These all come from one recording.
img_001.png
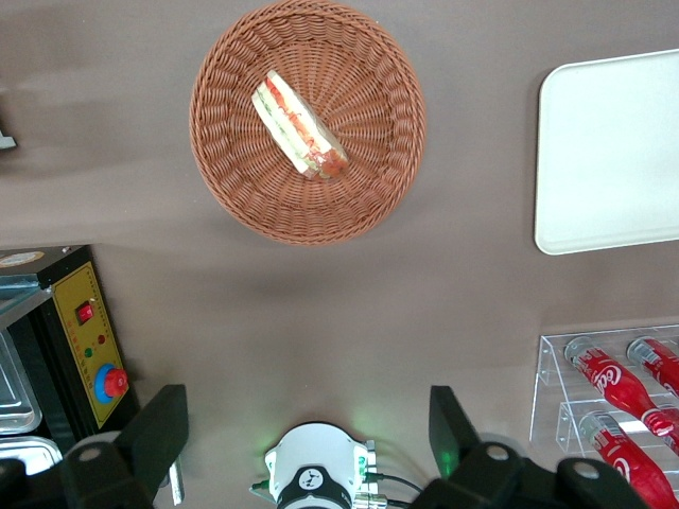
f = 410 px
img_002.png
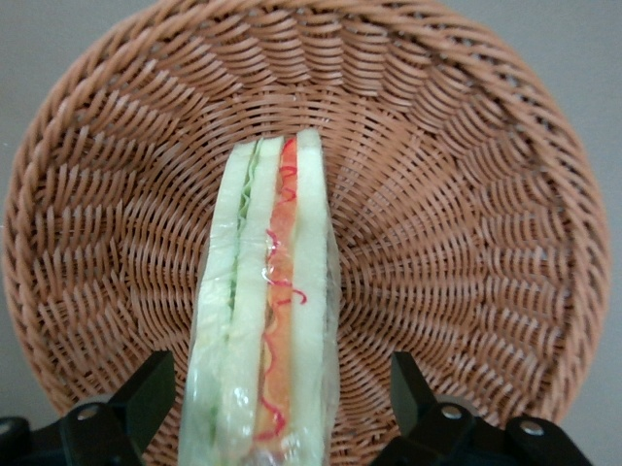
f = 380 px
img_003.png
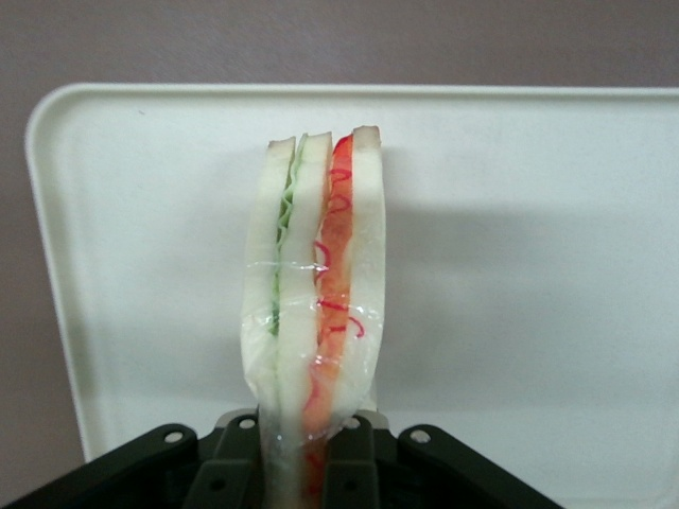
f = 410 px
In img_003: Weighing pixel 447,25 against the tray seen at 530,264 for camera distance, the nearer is pixel 447,25.
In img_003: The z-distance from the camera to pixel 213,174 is twenty-one centimetres.
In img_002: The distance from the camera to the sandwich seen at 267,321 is fourteen centimetres.
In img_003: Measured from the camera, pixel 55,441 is twenty-six centimetres away.
